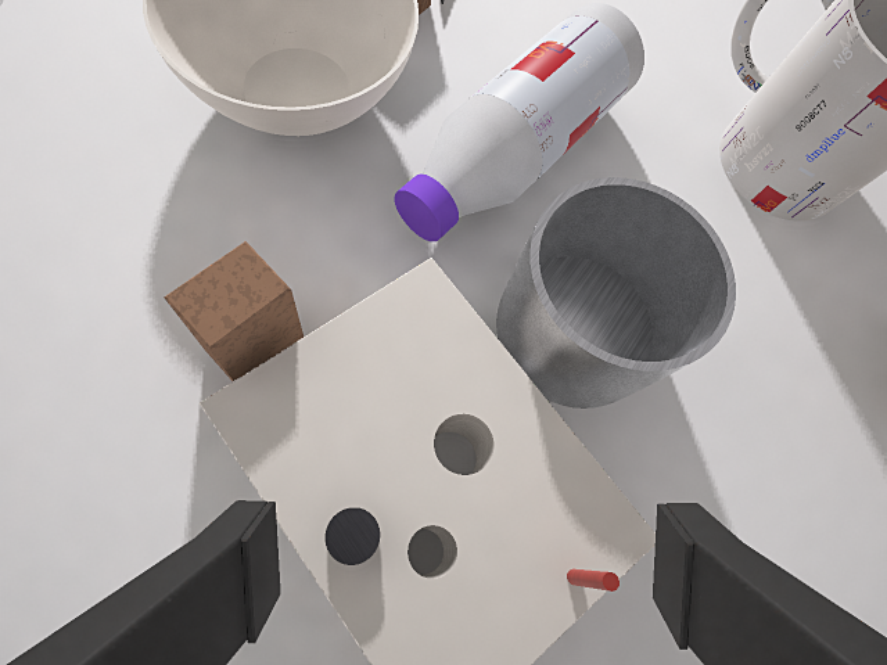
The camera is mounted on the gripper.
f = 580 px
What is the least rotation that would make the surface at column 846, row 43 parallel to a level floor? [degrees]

90 deg.

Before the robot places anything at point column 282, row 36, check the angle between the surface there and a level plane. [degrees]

46 deg.

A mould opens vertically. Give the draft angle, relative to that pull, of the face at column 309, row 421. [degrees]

90 deg.

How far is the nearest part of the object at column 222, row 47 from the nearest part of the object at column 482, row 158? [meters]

0.030 m.

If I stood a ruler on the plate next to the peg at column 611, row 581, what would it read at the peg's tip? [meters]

0.035 m.

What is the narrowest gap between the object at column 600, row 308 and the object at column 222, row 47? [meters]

0.097 m.

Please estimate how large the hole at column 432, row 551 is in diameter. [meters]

0.018 m.

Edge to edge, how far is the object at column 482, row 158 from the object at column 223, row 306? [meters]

0.074 m.

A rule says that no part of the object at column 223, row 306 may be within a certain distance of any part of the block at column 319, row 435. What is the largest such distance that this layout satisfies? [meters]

0.006 m.

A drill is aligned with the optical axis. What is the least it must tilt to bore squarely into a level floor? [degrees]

22 deg.

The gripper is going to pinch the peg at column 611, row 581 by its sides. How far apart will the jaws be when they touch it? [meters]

0.006 m.

